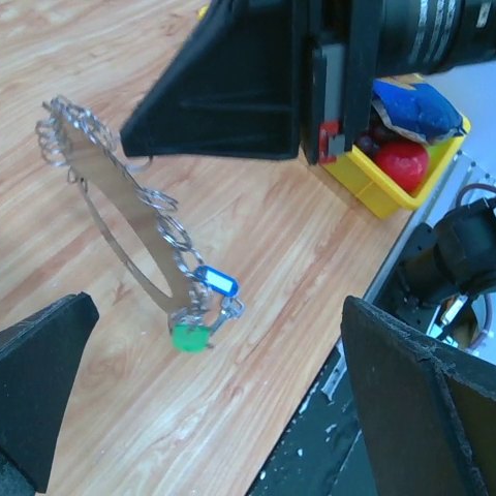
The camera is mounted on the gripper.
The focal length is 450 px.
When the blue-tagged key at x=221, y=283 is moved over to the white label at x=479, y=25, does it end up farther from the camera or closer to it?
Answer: closer
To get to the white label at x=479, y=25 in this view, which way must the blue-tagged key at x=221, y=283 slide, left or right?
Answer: right
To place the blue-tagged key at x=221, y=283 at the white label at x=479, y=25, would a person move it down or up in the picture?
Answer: up
